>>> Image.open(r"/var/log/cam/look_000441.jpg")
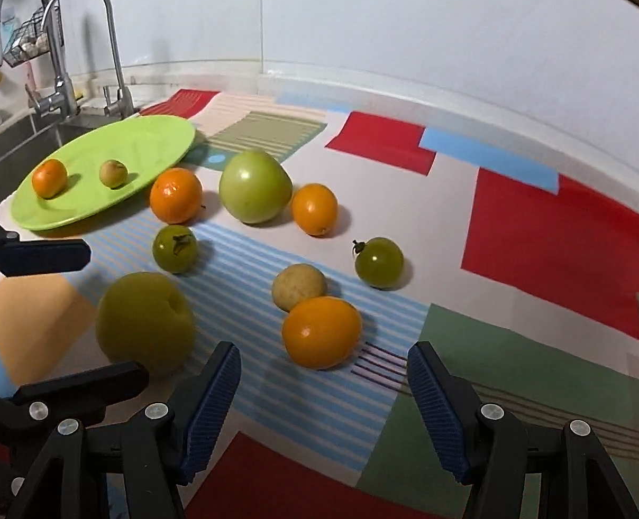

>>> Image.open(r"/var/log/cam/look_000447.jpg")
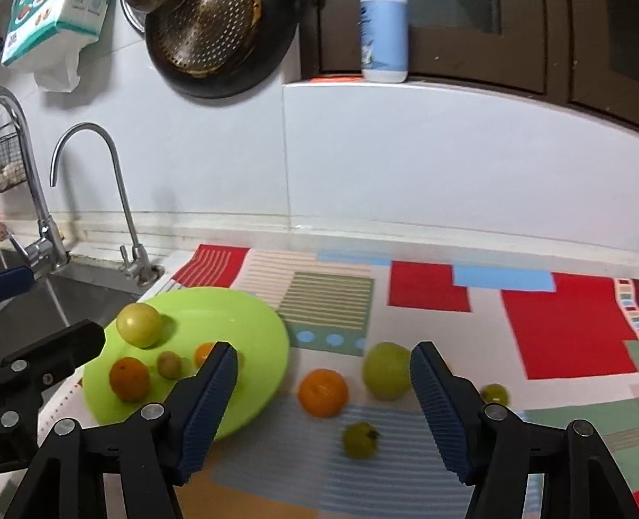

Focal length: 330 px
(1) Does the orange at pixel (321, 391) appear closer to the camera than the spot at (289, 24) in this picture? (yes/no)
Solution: yes
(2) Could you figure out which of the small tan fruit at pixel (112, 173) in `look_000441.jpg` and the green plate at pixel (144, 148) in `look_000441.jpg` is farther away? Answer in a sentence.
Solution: Between the green plate at pixel (144, 148) in `look_000441.jpg` and the small tan fruit at pixel (112, 173) in `look_000441.jpg`, the one that lies farther from the camera is the green plate.
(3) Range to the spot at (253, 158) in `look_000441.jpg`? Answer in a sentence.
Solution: The spot at (253, 158) in `look_000441.jpg` is at a depth of 20.1 cm.
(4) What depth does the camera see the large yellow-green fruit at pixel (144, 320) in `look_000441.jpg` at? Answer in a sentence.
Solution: The large yellow-green fruit at pixel (144, 320) in `look_000441.jpg` appears at a camera distance of 12.0 cm.
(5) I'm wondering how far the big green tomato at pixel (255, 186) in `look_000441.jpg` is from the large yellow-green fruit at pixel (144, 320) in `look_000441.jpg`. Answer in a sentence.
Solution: The real-world distance between the large yellow-green fruit at pixel (144, 320) in `look_000441.jpg` and the big green tomato at pixel (255, 186) in `look_000441.jpg` is approximately 11.0 cm.
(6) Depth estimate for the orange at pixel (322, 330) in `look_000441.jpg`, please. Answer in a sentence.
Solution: The z-distance from the camera to the orange at pixel (322, 330) in `look_000441.jpg` is 13.7 cm.
